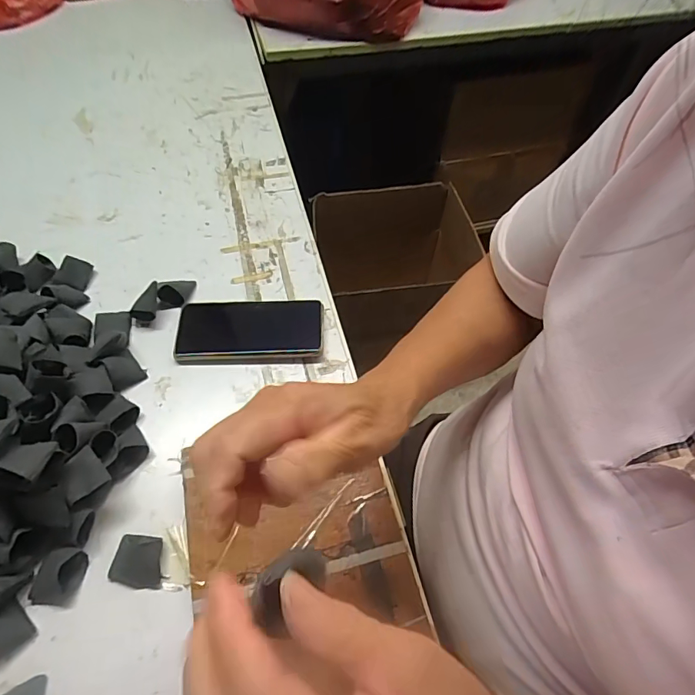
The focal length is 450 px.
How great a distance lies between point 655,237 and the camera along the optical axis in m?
0.218

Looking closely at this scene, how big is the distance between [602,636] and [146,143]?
0.789 metres

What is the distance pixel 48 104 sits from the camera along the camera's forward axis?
0.743 meters

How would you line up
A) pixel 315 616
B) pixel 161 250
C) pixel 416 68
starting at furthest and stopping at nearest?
pixel 416 68
pixel 161 250
pixel 315 616

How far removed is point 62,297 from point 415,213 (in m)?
0.901

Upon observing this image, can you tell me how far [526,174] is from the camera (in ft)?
4.322

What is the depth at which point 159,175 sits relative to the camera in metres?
0.655

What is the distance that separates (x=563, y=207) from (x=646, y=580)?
20.6 centimetres

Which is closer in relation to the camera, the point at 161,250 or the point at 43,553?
the point at 43,553

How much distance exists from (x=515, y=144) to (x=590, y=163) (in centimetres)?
110.1

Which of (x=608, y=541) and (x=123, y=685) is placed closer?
(x=608, y=541)

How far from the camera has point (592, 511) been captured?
0.803ft

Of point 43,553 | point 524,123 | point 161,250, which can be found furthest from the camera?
point 524,123

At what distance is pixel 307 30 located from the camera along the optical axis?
82.6 cm

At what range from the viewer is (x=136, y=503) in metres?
0.411

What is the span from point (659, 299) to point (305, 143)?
1.169m

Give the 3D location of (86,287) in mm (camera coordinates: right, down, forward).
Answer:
(-313, -72, 539)

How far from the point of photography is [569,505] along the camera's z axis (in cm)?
25.9

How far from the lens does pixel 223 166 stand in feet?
2.208

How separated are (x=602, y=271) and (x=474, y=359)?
0.108m

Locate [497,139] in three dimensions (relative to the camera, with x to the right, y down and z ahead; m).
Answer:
(0.393, -0.546, 1.179)

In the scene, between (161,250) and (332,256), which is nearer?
(161,250)

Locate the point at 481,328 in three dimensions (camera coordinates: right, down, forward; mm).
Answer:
(97, -14, 323)
